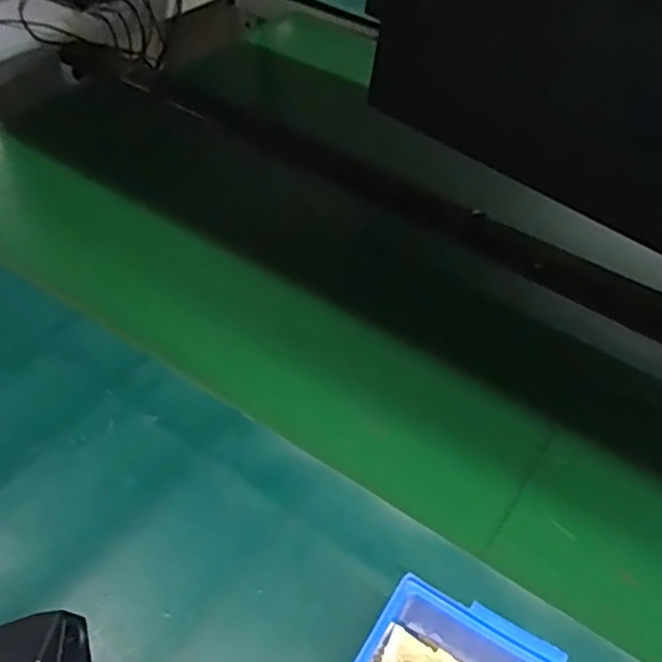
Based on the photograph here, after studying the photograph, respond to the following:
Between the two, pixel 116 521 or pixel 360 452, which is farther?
pixel 360 452

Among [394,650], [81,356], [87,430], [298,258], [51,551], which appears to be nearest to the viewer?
[394,650]

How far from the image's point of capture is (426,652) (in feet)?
1.13

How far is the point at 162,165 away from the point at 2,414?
1.478ft

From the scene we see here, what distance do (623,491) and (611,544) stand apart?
0.05 metres

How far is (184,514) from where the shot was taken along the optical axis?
1.350 feet

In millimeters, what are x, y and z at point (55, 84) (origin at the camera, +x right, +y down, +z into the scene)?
(-337, -298, 834)

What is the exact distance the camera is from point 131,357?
1.642 feet

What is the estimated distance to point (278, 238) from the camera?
0.76m

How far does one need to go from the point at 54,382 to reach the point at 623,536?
40.7cm

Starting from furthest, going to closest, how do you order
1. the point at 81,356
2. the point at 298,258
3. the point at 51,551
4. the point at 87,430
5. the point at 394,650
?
the point at 298,258 → the point at 81,356 → the point at 87,430 → the point at 51,551 → the point at 394,650

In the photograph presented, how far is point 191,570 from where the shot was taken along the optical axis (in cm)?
38.4

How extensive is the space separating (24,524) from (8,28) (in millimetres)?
720

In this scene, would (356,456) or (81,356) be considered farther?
(81,356)

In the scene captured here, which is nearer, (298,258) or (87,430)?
(87,430)

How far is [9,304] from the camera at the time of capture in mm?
535

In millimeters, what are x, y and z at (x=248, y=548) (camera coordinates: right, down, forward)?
(-51, 136, 395)

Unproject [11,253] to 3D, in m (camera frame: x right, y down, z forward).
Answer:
(-0.302, -0.071, 0.628)

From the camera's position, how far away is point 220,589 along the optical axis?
1.235 ft

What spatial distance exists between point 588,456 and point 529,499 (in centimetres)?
6.5

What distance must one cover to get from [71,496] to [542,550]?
305mm

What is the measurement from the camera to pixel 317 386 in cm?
48.7

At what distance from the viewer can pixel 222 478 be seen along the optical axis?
431mm
